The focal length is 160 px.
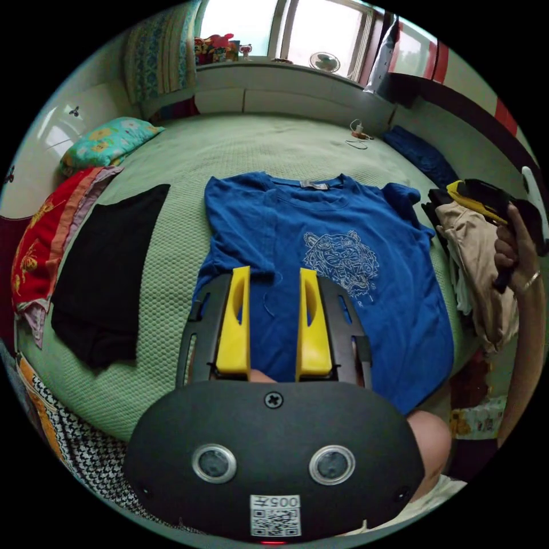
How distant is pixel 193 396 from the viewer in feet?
0.147

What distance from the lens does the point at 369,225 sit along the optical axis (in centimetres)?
32.8

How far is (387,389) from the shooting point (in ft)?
0.615

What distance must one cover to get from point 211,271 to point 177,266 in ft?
0.206

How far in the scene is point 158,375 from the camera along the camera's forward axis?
16.9 cm

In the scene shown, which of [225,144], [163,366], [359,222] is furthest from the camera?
[225,144]

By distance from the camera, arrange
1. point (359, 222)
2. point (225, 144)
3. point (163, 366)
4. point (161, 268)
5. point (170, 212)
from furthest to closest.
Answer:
1. point (225, 144)
2. point (359, 222)
3. point (170, 212)
4. point (161, 268)
5. point (163, 366)

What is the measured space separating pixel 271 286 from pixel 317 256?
3.96 inches

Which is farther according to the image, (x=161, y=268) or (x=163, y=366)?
(x=161, y=268)

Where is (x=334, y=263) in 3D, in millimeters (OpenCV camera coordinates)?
(100, -28, 276)

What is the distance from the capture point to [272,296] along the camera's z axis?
9.31 inches

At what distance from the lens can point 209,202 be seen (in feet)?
0.930

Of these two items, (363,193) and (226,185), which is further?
(363,193)

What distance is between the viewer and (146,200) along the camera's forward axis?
277 millimetres

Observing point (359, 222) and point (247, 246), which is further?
point (359, 222)

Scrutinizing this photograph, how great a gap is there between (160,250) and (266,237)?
193 millimetres

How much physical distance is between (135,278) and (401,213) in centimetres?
64.2

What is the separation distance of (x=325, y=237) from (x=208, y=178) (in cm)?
32.3

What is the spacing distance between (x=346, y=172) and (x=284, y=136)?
1.220 feet

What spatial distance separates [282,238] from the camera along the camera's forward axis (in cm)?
28.2

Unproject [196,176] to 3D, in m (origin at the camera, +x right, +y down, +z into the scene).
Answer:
(-0.214, -0.268, 0.340)

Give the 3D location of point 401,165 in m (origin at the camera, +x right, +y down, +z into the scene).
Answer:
(0.793, -0.727, 0.682)

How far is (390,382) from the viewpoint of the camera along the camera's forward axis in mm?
192
